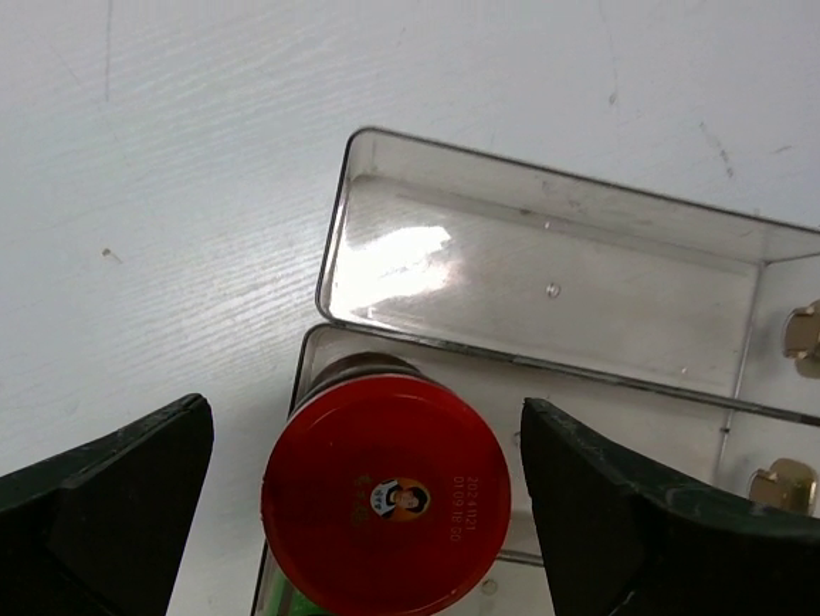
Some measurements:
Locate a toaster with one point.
not visible
